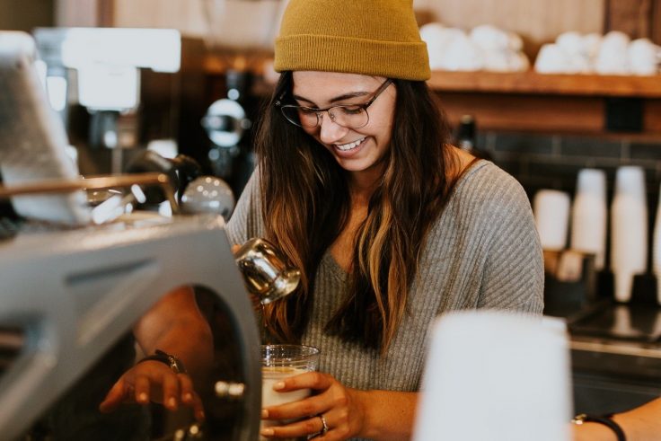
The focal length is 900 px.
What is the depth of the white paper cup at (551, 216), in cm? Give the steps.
Opposite edges: (551, 189), (551, 249)
True size ≈ 19.4 cm
Apparent size = 249 - 189 = 60 px
Depth = focal length * true size / apparent size = 900 * 19.4 / 60 = 291.0 cm
